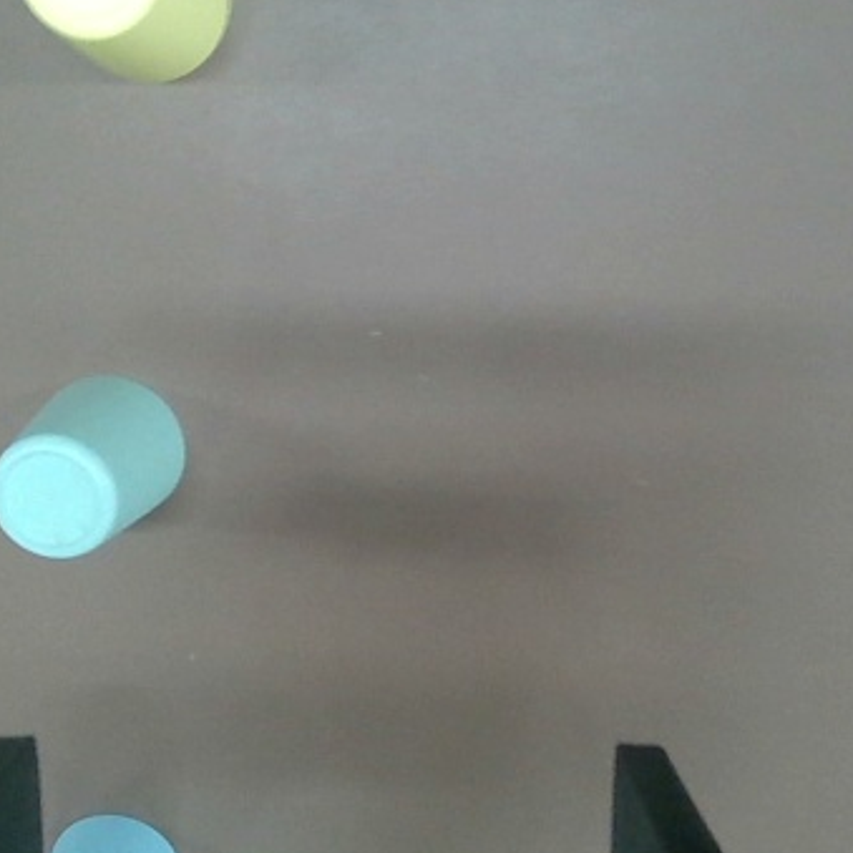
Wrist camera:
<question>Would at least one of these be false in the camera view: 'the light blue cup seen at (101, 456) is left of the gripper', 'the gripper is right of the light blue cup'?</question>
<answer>No.</answer>
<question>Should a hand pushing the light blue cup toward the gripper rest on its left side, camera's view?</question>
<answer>Yes.</answer>
